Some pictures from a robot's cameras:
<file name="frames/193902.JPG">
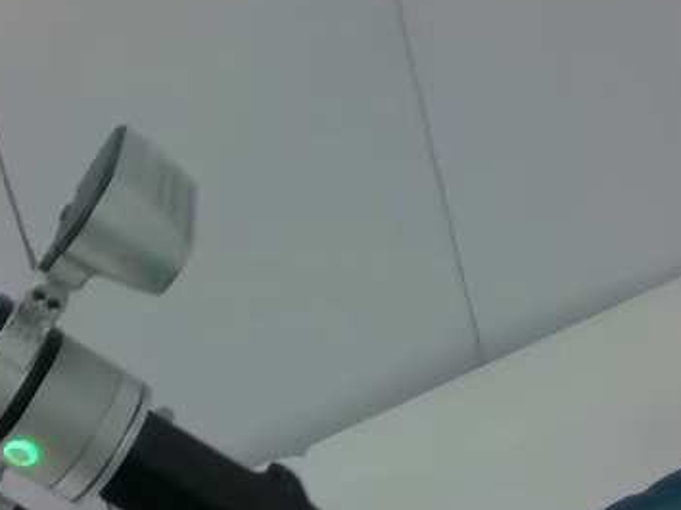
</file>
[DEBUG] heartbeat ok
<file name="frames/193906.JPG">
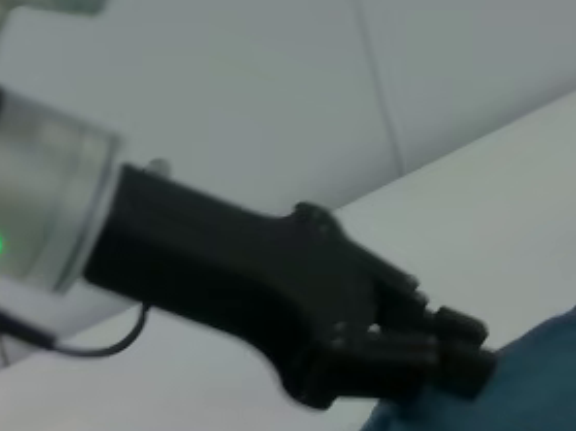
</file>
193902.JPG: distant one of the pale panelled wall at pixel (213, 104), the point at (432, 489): the pale panelled wall at pixel (213, 104)
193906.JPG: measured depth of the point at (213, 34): 0.99 metres
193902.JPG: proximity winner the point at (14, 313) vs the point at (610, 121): the point at (14, 313)
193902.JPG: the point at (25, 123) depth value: 0.86 metres
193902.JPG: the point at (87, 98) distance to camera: 0.89 metres
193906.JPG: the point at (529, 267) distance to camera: 0.81 metres
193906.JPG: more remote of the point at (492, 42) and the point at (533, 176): the point at (492, 42)
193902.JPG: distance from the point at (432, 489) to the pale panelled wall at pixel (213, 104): 0.36 metres
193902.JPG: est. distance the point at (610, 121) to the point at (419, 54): 0.23 metres
